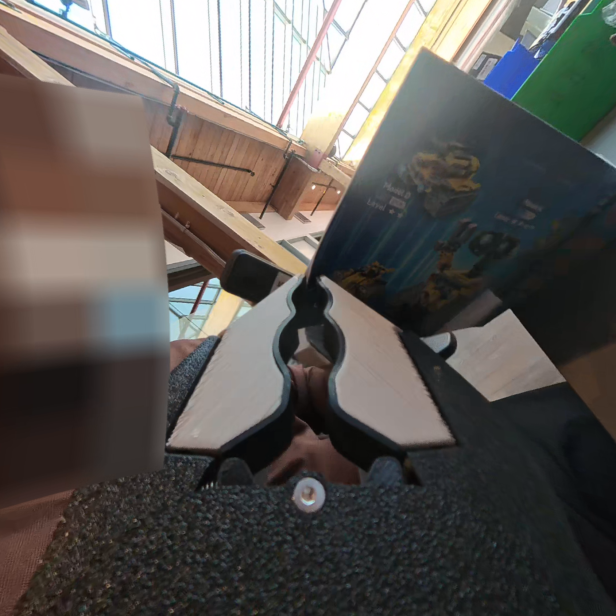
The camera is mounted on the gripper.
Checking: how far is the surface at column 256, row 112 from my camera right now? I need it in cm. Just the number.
460.1

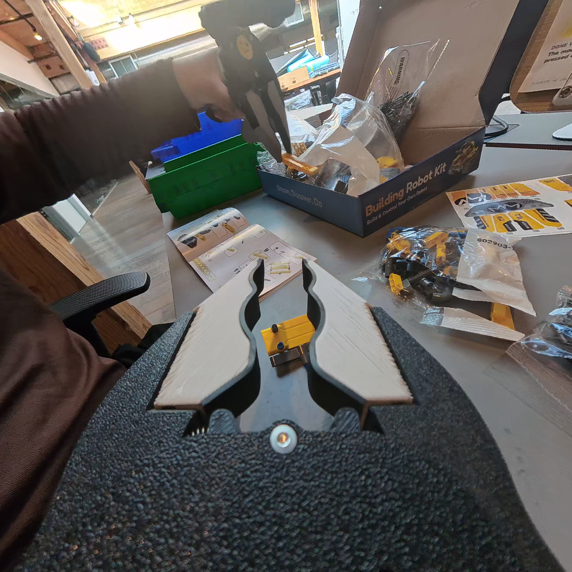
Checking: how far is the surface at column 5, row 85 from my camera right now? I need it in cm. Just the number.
432.1

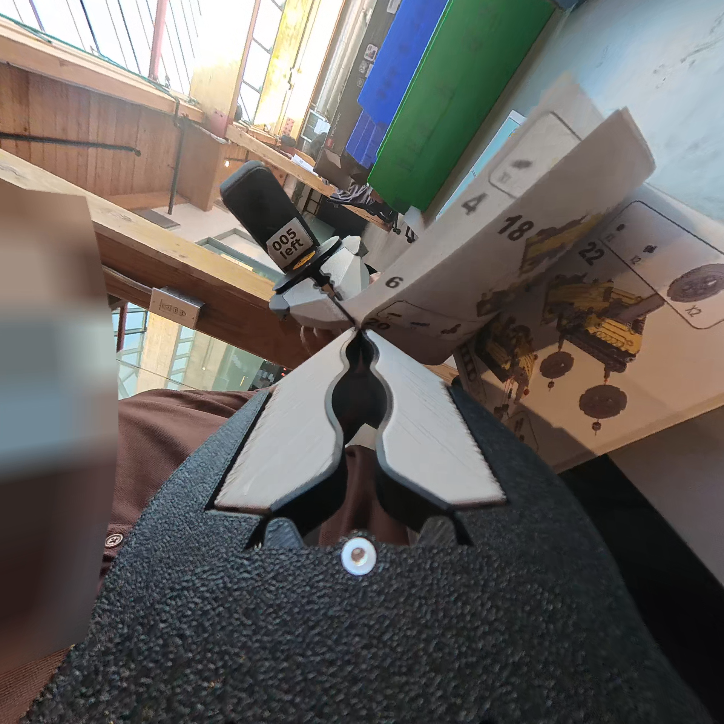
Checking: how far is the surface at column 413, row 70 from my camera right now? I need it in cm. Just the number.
61.5

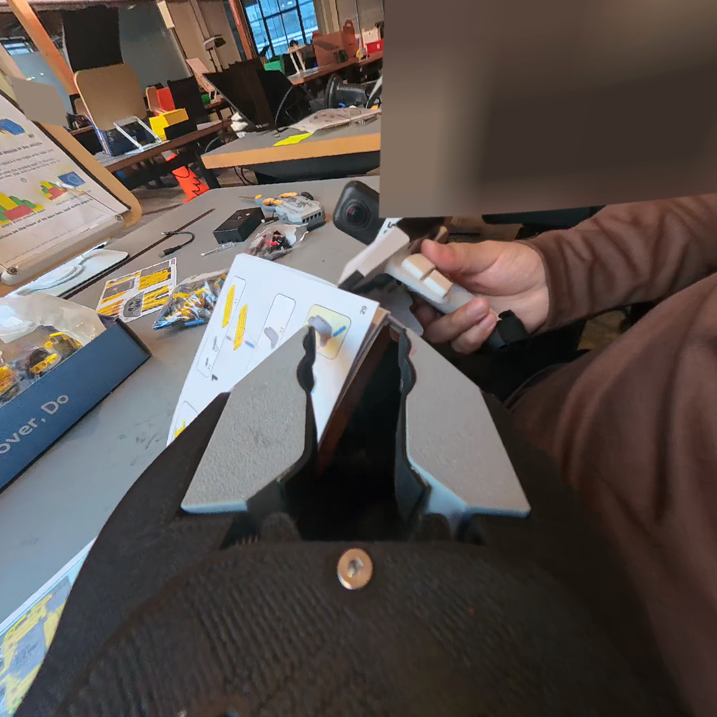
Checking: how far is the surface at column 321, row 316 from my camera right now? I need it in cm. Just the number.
16.3

